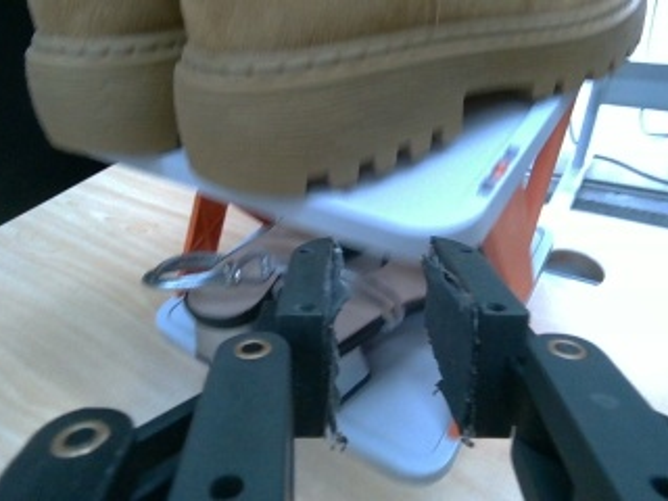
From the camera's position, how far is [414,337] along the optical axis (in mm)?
314

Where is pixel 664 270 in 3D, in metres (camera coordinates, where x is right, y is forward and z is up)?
(0.261, 0.349, -0.016)

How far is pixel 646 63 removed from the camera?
52.53 inches

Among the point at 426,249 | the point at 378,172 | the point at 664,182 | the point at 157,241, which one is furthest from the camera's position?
the point at 664,182

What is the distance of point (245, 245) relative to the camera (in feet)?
1.14

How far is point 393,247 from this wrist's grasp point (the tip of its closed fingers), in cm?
3.9

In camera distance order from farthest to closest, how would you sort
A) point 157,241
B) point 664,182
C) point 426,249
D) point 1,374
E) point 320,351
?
point 664,182
point 157,241
point 1,374
point 426,249
point 320,351

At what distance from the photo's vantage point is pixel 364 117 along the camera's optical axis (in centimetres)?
15.7

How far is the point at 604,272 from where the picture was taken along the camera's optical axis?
35.4 cm

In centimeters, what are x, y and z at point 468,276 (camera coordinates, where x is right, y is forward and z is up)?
(2.6, 8.5, -0.5)

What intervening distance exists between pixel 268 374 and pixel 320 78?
11.0 cm

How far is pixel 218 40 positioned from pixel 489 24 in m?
0.10

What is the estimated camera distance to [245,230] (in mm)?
447

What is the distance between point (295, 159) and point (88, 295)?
12.58 inches

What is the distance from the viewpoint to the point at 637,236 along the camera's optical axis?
15.15 inches

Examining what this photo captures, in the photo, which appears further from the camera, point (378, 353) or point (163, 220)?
point (163, 220)

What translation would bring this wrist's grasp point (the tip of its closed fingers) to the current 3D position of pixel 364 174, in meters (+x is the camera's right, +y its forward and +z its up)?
(0.000, 0.059, 0.035)

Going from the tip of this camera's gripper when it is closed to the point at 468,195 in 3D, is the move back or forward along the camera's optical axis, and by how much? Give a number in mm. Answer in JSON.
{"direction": "forward", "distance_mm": 42}

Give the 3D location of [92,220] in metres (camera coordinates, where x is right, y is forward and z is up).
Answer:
(-0.259, 0.492, 0.033)

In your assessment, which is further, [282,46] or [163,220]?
[163,220]

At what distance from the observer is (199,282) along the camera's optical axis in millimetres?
271

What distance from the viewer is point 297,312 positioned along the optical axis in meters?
0.08

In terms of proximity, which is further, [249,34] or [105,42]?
[105,42]

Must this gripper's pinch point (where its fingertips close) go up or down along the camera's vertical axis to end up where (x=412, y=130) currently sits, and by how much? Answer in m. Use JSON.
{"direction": "up", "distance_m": 0.051}

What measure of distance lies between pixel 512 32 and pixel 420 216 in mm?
86

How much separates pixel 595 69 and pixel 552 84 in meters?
0.02
